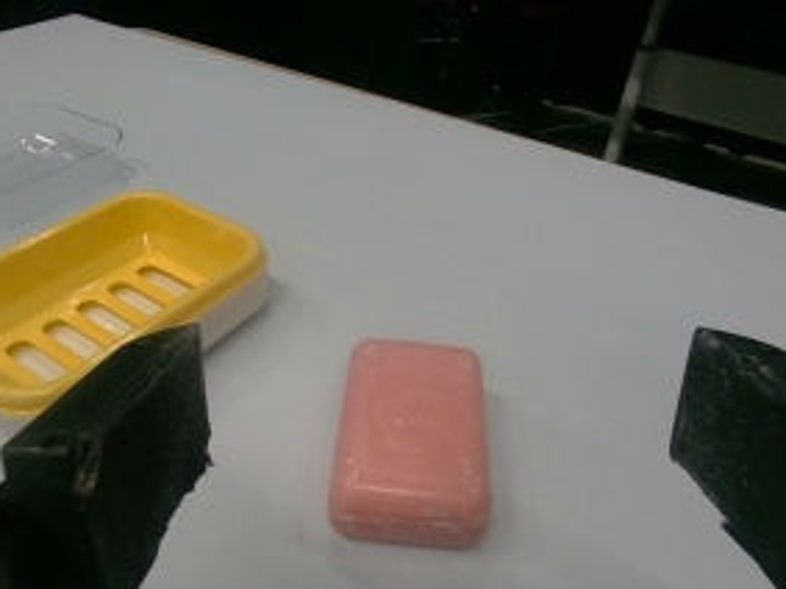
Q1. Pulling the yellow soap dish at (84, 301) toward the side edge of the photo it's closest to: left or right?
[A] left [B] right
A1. [A] left

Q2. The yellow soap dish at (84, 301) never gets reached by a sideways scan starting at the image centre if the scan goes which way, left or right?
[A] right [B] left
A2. [A] right

